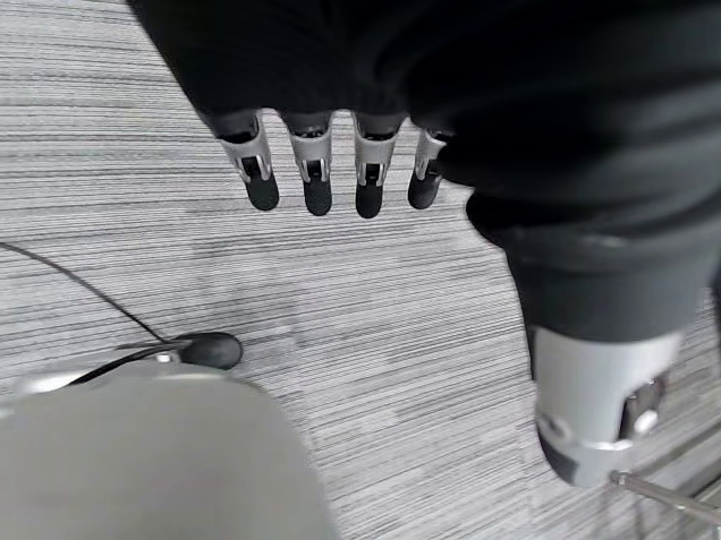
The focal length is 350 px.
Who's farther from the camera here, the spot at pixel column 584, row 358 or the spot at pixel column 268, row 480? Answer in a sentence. Comparing the spot at pixel column 584, row 358 with the spot at pixel column 268, row 480, the object at greater depth is the spot at pixel column 268, row 480.
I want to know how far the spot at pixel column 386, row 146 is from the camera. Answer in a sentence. Relative to the camera, the spot at pixel column 386, row 146 sits at a depth of 5.3 inches.
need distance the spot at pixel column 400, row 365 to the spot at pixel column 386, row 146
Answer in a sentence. The 3D distance between the spot at pixel column 400, row 365 and the spot at pixel column 386, row 146 comes to 23.7 inches.
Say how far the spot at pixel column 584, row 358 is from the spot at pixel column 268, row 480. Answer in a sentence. Measured in 3D, the distance from the spot at pixel column 584, row 358 to the spot at pixel column 268, row 480 is 5.9 inches.
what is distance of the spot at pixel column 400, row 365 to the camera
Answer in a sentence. From the look of it, the spot at pixel column 400, row 365 is 27.0 inches from the camera.
